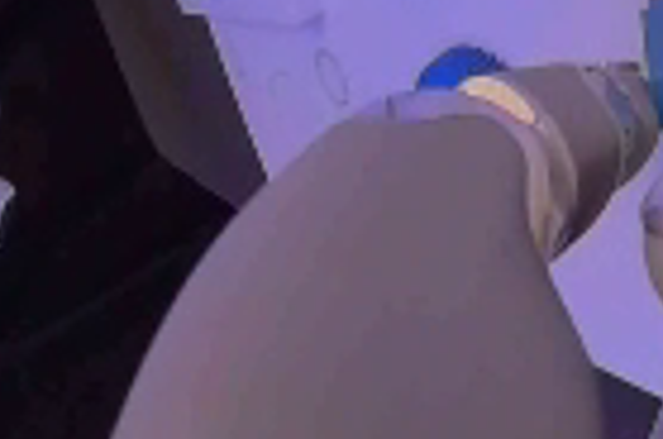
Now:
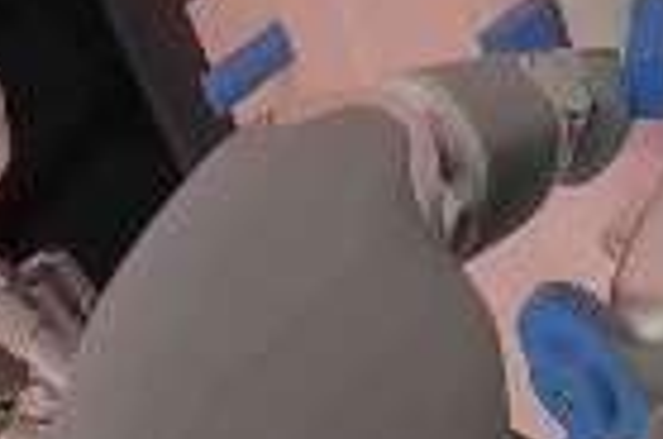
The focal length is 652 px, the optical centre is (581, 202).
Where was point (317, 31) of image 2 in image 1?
out of view
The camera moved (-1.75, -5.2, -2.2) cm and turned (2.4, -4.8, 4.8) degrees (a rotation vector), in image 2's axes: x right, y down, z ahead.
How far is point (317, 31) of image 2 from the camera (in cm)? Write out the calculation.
Match in image 1: out of view, so can't triangulate
Depth ≈ 24.0 cm
